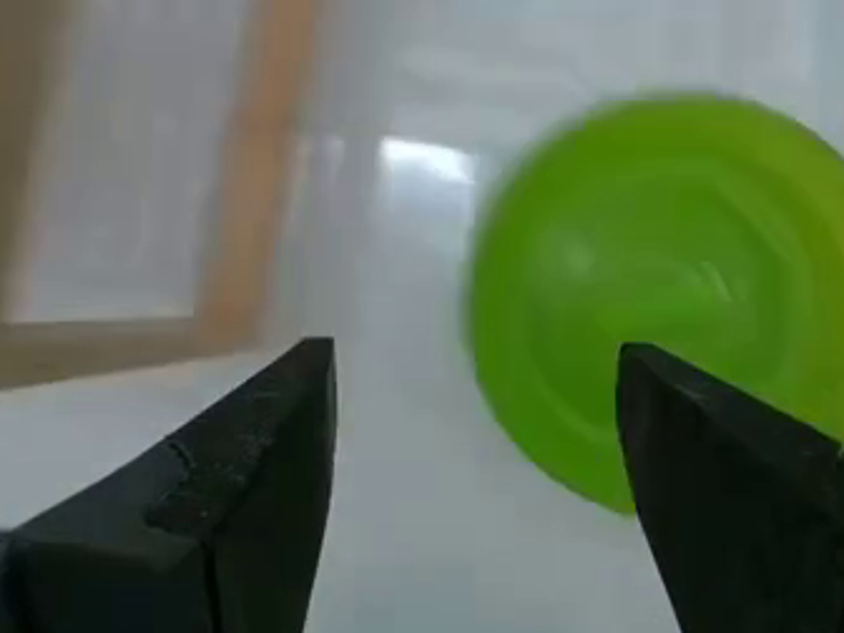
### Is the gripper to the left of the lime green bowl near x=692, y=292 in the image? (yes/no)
yes

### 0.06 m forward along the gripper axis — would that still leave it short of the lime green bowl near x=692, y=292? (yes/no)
yes

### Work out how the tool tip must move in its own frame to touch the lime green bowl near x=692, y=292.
right by 0.081 m, then down by 0.052 m, then forward by 0.141 m

